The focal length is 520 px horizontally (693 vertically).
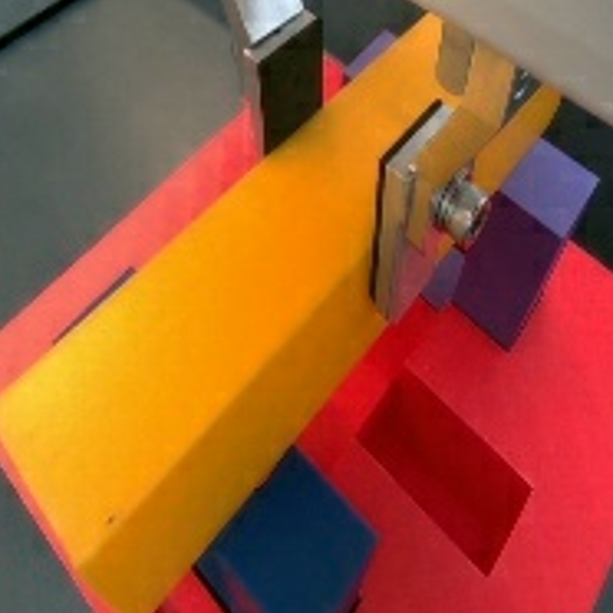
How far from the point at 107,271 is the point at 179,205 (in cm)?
4.2

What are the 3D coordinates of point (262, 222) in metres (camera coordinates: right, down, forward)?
(-0.011, -0.015, 0.128)

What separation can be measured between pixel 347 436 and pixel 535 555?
0.08m

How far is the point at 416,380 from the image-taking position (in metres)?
0.21

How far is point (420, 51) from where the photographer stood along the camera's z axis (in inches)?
6.29

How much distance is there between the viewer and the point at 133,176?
1.091 ft

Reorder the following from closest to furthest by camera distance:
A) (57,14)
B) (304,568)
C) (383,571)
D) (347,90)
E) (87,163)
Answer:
(304,568), (347,90), (383,571), (87,163), (57,14)

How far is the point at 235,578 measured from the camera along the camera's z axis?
5.02 inches

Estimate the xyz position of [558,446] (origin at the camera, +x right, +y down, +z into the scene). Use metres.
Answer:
(0.100, 0.042, 0.200)

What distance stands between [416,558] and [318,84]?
0.12 meters

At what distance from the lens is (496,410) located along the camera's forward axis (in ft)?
0.68

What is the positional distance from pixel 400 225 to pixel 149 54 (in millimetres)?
333

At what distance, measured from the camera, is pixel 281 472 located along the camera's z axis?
0.14 m

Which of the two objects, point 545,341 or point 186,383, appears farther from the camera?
point 545,341

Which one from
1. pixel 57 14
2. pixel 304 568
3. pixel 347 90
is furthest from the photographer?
pixel 57 14

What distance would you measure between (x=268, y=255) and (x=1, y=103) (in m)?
0.33

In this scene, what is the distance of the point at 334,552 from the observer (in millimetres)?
129

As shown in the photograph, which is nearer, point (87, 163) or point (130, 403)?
point (130, 403)

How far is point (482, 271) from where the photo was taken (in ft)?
0.68

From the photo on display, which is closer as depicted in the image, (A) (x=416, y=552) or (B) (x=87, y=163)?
(A) (x=416, y=552)

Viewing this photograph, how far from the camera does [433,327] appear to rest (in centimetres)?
22.4

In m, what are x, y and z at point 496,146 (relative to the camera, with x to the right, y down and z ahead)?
(0.056, -0.036, 0.154)

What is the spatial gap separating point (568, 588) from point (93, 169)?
312 mm
